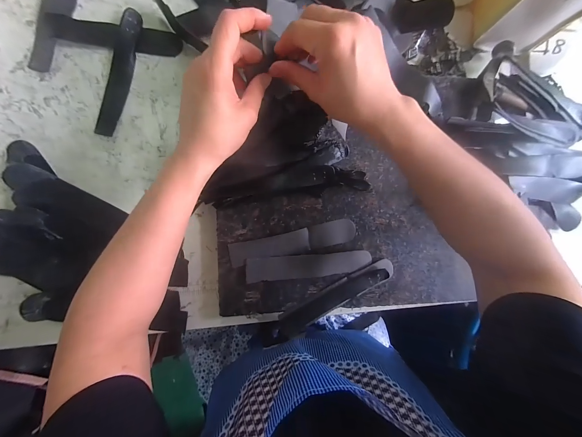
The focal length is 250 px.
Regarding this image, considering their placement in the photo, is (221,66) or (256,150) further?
(256,150)

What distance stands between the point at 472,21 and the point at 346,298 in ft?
1.620

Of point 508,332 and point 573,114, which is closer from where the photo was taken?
point 508,332

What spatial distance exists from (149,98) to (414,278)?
1.592 feet

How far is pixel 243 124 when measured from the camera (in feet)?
0.802

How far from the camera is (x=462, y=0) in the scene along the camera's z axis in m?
0.410

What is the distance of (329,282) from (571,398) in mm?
247

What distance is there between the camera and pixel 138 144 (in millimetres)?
359

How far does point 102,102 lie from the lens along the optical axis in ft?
1.151

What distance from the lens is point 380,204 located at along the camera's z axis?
1.256ft

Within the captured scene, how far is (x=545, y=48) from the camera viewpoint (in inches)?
16.07

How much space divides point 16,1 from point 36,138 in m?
0.185

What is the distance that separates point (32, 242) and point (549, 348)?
0.579 meters

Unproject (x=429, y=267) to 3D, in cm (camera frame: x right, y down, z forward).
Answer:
(22.0, 7.8, 39.1)

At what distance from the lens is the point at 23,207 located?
1.080 ft

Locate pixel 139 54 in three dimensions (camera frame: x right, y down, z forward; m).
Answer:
(-0.219, -0.236, 0.354)

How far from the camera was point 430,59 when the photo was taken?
407 millimetres

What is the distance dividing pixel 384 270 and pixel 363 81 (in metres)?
0.265

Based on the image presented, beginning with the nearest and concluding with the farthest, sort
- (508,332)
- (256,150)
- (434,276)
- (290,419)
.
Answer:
(508,332) → (256,150) → (434,276) → (290,419)

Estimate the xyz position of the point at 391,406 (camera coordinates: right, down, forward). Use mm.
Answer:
(94, 175, 230)

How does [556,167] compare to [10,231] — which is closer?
[10,231]

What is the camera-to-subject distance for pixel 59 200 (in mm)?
339

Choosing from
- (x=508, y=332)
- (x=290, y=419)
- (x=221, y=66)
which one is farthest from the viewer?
(x=290, y=419)
